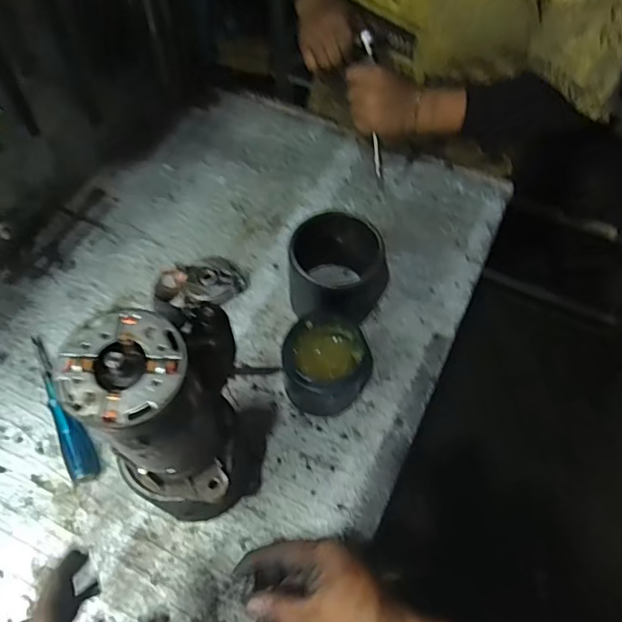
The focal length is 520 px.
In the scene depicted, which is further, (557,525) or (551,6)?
(557,525)

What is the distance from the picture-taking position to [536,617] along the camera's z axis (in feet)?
5.955

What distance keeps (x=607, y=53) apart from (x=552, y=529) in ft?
5.381

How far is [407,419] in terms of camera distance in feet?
1.974

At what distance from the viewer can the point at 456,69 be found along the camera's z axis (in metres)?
0.652

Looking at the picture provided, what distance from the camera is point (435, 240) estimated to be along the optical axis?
721mm

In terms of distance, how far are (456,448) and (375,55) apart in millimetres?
1588

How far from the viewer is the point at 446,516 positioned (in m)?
1.987

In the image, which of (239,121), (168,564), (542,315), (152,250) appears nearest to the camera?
(168,564)

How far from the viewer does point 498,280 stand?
1.747 m

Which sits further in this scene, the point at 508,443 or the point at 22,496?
the point at 508,443

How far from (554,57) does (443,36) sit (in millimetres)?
135

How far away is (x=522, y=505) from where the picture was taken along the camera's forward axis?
70.84 inches

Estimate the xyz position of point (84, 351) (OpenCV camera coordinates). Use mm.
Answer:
(-136, 25, 311)

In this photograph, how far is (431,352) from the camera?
647 millimetres

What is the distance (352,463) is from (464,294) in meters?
0.268

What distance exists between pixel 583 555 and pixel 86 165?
1.904 meters

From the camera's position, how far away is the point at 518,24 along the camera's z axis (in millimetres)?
605

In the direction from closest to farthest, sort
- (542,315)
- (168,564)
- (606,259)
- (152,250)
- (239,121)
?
1. (168,564)
2. (152,250)
3. (239,121)
4. (606,259)
5. (542,315)

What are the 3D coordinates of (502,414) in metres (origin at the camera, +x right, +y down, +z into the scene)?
(0.681, 0.368, 1.833)

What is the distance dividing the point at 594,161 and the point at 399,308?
38.12 inches

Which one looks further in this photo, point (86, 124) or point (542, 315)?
point (542, 315)

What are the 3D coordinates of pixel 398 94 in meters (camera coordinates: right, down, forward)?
(0.113, -0.279, 0.664)
